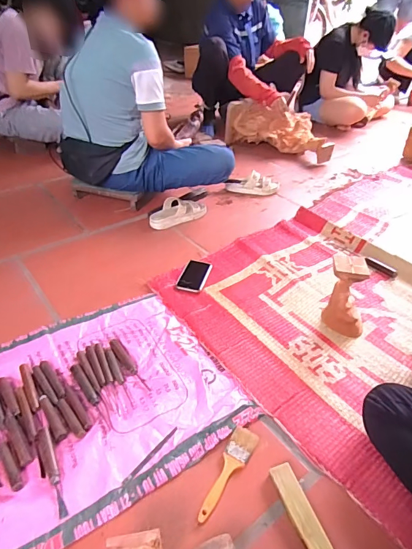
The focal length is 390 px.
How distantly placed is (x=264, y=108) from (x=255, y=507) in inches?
73.36

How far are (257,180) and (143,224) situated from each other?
1.742ft

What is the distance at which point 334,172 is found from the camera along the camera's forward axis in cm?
181.1

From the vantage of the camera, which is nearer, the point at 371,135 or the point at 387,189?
the point at 387,189

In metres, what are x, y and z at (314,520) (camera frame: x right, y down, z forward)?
(0.175, 0.395, 0.623)

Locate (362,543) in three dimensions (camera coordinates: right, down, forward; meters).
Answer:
(0.247, 0.426, 0.614)

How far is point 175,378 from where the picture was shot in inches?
33.60

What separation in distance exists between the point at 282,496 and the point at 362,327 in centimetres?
50.2

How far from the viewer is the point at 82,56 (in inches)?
48.83

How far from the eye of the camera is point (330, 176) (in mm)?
1774

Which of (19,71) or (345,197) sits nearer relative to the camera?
(345,197)

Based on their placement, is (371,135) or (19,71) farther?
(371,135)

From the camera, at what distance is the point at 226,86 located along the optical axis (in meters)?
2.110

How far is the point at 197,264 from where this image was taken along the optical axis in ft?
3.955

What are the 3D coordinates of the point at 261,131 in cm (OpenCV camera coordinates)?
(29.3, -75.5, 204.7)

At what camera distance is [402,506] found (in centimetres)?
66.2

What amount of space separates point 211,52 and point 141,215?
116.8 cm

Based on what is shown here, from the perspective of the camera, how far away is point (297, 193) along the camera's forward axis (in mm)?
1633

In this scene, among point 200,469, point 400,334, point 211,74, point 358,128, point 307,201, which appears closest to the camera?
point 200,469

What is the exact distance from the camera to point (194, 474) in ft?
2.270

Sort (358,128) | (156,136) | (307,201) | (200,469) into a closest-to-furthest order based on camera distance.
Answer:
1. (200,469)
2. (156,136)
3. (307,201)
4. (358,128)

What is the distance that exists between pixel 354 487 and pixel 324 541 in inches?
4.75

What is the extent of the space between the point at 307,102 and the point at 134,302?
198.4cm
